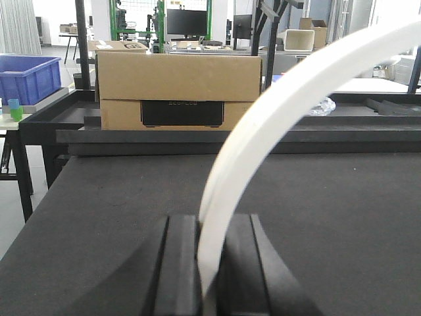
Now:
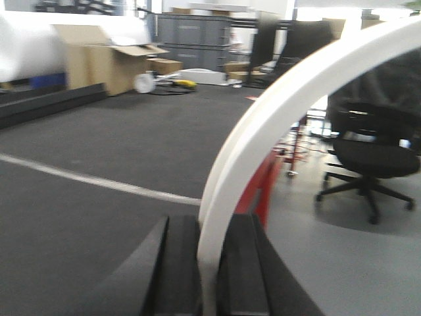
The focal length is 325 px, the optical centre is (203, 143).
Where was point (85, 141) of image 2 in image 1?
hidden
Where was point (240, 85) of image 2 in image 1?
hidden
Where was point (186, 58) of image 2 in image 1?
hidden
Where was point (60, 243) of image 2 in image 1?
[55, 246]
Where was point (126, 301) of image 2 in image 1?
on the gripper
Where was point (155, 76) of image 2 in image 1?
hidden
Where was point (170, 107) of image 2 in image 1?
hidden
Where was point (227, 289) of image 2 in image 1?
on the gripper
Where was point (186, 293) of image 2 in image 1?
on the gripper
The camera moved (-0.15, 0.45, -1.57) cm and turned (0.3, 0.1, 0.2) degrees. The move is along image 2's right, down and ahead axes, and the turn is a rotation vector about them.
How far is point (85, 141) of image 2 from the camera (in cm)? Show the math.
In image 1: hidden, so can't triangulate
Depth ≈ 108.5 cm
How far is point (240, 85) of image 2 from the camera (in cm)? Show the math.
In image 1: hidden, so can't triangulate
Depth ≈ 214.2 cm
